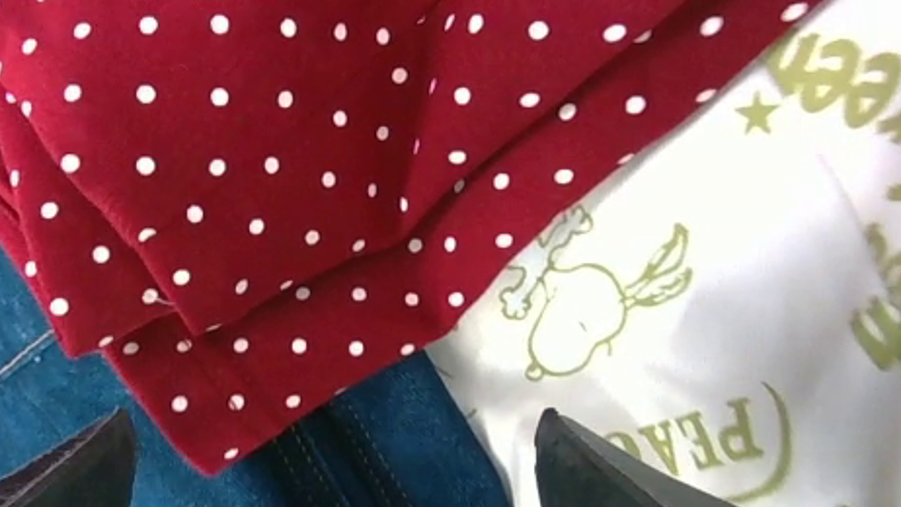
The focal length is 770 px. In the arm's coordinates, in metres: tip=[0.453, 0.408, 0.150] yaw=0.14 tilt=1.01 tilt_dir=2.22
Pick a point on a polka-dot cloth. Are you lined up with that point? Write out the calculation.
Polka-dot cloth: at (258, 102)
Going straight down, the gripper lands at: (432, 411)
Offset right in the picture ~ -0.005 m
Offset up in the picture ~ 0.062 m
Picture right, in the arm's axes = (cos(yaw), sin(yaw)) = (cos(0.14), sin(0.14)) = (0.990, 0.140)
Picture up, in the arm's axes = (-sin(yaw), cos(yaw)) = (-0.140, 0.990)
Move = offset right * picture right + offset up * picture up = -0.005 * (0.990, 0.140) + 0.062 * (-0.140, 0.990) = (-0.014, 0.061) m
New position = tip + move = (0.453, 0.408) + (-0.014, 0.061) = (0.439, 0.469) m
Length of the move = sqrt((-0.014)**2 + 0.061**2) = 0.063 m
Lined up (within 0.02 m)? 0.063 >= 0.02, so no
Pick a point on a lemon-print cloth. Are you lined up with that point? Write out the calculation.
Lemon-print cloth: at (747, 311)
Going straight down, the gripper lands at: (432, 411)
Offset right in the picture ~ 0.067 m
Offset up in the picture ~ 0.024 m
Picture right, in the arm's axes = (cos(yaw), sin(yaw)) = (cos(0.14), sin(0.14)) = (0.990, 0.140)
Picture up, in the arm's axes = (-sin(yaw), cos(yaw)) = (-0.140, 0.990)
Move = offset right * picture right + offset up * picture up = 0.067 * (0.990, 0.140) + 0.024 * (-0.140, 0.990) = (0.063, 0.033) m
New position = tip + move = (0.453, 0.408) + (0.063, 0.033) = (0.516, 0.441) m
Length of the move = sqrt(0.063**2 + 0.033**2) = 0.071 m
Lined up (within 0.02 m)? 0.071 >= 0.02, so no
